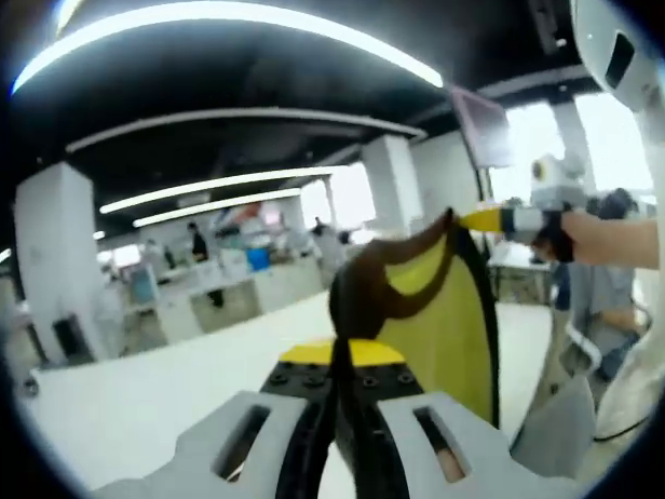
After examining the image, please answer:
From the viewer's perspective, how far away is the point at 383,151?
167.62 inches

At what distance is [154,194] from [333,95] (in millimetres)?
4004

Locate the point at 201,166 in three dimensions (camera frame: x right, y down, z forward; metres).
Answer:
(-2.452, -1.509, 3.582)

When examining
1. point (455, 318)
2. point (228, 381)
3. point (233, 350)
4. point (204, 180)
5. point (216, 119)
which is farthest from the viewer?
point (204, 180)

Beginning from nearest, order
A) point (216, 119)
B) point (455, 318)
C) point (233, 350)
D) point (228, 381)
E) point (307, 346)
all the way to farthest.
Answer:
point (307, 346) < point (455, 318) < point (228, 381) < point (233, 350) < point (216, 119)

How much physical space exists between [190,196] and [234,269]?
3.89 m

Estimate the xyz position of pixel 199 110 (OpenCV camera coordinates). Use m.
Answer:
(-1.542, -1.563, 1.948)

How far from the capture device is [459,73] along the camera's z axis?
7.199 ft

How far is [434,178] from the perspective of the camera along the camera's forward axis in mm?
4469

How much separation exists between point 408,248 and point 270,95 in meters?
3.10

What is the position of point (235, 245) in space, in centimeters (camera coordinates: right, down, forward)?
(-249.1, -8.6, 557.8)

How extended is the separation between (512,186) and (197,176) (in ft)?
19.63

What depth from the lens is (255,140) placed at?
3369mm

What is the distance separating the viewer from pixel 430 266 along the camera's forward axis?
171mm

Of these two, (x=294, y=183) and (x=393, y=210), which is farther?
(x=294, y=183)

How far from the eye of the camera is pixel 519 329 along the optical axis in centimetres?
50.9

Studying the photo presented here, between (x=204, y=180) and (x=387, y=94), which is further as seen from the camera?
(x=204, y=180)

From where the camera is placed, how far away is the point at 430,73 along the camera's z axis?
69.99 inches

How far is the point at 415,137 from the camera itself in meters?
4.49

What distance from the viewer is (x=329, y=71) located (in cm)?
218.8

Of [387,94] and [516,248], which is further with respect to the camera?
[387,94]

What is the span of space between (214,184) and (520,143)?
613.5cm

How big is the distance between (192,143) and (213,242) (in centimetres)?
331.8
